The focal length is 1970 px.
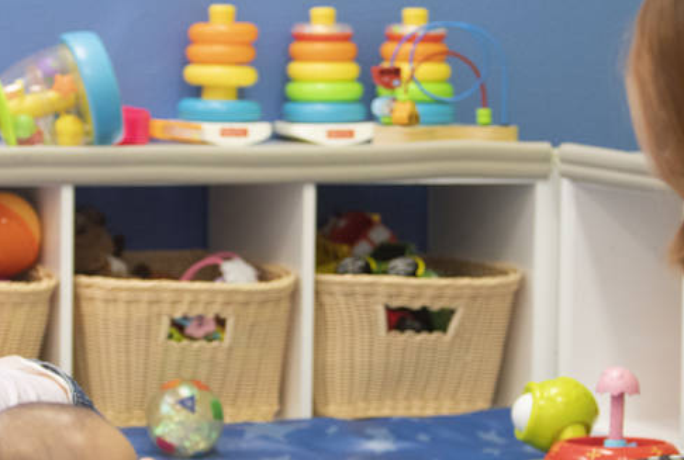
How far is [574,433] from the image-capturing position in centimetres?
291

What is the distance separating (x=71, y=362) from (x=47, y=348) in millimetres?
115

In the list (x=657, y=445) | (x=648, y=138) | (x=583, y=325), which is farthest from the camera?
(x=583, y=325)

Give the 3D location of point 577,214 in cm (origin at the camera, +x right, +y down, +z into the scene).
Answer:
(40, -3, 338)

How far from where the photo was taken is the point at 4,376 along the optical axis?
7.26 feet

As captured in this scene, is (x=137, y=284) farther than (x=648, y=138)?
Yes

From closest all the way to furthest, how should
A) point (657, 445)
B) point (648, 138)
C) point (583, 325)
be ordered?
point (648, 138) < point (657, 445) < point (583, 325)

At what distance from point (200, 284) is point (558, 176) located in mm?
674

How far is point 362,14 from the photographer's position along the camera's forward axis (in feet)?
12.3

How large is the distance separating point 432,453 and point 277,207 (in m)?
0.63

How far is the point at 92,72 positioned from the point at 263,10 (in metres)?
0.57

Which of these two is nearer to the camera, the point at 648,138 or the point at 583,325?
the point at 648,138

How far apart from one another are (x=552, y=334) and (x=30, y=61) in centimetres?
102

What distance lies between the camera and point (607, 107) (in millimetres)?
3970

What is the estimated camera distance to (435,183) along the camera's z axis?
351cm

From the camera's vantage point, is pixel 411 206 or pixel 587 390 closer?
pixel 587 390

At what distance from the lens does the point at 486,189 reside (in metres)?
3.63

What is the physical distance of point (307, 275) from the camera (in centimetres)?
333

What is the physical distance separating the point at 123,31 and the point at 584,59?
935 mm

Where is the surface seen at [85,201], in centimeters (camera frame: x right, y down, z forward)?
(-47, -5, 359)

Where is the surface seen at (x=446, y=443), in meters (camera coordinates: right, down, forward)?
(0.16, 0.34, 3.09)

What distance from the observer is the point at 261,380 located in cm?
332

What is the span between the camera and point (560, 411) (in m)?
2.92
